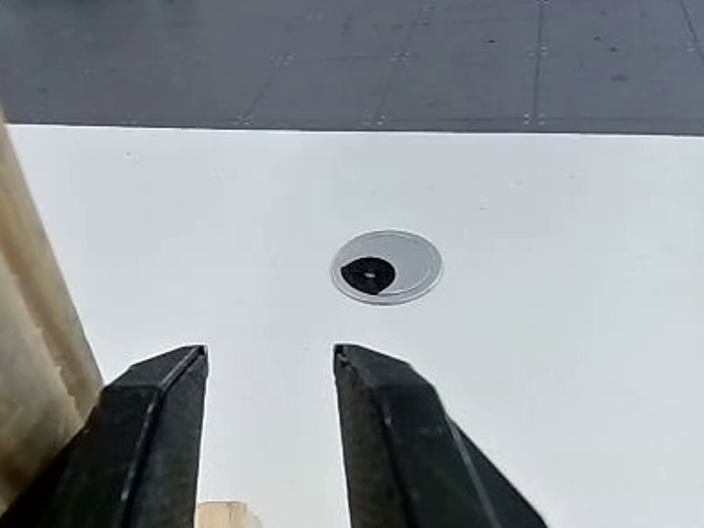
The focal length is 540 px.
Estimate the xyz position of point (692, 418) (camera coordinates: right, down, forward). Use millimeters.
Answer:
(130, 61, 224)

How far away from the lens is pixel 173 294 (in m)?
0.298

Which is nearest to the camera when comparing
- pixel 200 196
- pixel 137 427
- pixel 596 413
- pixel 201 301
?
pixel 137 427

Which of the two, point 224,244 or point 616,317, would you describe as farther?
point 224,244

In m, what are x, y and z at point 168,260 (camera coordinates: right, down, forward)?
(-0.112, -0.003, 0.321)

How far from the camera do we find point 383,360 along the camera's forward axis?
0.285 ft

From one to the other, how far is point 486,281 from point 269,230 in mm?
130

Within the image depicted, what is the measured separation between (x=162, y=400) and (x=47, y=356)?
1.6cm

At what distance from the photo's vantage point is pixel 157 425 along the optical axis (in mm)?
65

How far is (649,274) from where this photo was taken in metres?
0.283

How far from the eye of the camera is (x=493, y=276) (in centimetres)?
29.0

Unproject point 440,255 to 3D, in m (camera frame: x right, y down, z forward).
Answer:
(0.047, -0.004, 0.304)

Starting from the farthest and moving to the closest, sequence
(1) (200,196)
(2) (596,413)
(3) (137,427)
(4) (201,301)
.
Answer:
(1) (200,196) > (4) (201,301) > (2) (596,413) > (3) (137,427)

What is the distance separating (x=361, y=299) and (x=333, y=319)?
20 millimetres

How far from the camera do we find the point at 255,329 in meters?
0.274

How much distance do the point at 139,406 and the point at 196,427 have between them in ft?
0.069

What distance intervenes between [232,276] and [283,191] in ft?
0.269

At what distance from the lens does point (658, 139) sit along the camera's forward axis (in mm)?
362

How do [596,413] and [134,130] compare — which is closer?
[596,413]

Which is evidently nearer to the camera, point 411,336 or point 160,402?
point 160,402

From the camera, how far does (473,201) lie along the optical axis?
0.336 meters

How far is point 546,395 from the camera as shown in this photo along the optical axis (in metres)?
0.235

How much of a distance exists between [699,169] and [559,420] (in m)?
0.191
